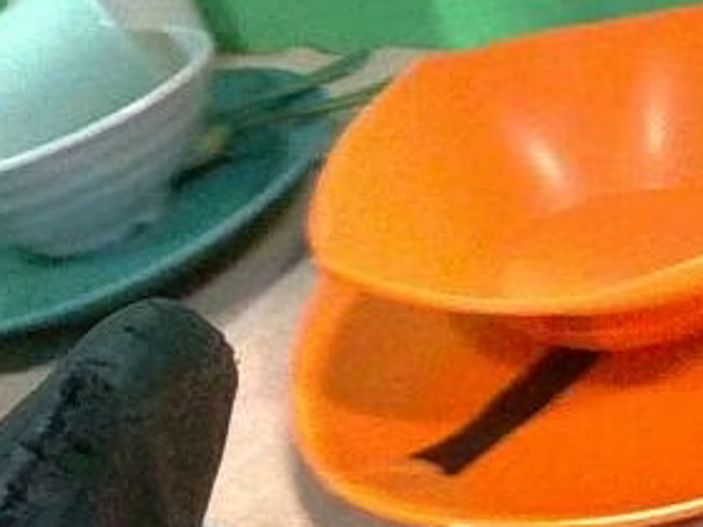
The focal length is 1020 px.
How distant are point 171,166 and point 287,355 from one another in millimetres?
136

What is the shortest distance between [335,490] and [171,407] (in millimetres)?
180

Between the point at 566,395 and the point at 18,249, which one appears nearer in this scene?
the point at 566,395

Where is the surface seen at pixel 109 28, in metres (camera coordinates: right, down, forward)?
(-0.104, -0.102, 0.459)

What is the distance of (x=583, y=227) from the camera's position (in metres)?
0.344

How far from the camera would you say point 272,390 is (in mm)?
335

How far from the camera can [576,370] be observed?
0.290 meters

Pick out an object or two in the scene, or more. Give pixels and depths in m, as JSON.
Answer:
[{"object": "dark flat strip", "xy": [503, 405], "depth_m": 0.287}]

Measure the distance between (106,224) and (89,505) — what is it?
391mm

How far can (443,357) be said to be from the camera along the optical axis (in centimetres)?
31.4

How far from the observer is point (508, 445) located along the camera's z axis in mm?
271

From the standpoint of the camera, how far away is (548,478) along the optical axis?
0.254 m

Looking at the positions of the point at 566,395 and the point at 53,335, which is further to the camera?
the point at 53,335

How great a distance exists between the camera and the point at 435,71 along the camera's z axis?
14.59 inches

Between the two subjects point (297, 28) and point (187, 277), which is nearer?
point (187, 277)

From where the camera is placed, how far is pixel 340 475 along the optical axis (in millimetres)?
266

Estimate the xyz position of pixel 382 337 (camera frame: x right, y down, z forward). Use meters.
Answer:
(0.011, 0.024, 0.329)

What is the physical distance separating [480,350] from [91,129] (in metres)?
0.188
